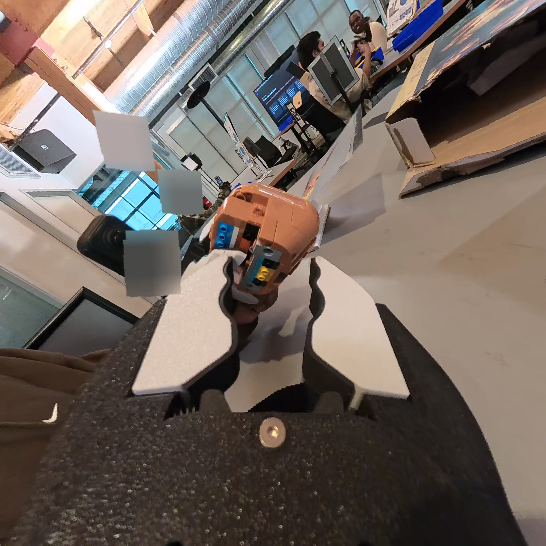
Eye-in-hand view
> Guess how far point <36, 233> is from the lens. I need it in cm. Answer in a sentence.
From the lens, point <36, 233> is about 245.5 centimeters away.
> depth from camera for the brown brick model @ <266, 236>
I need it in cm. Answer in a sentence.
In this image, the depth of the brown brick model @ <266, 236> is roughly 12.6 centimeters.
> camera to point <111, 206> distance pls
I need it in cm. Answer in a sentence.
Measured from the camera, point <111, 206> is 485.4 centimeters away.
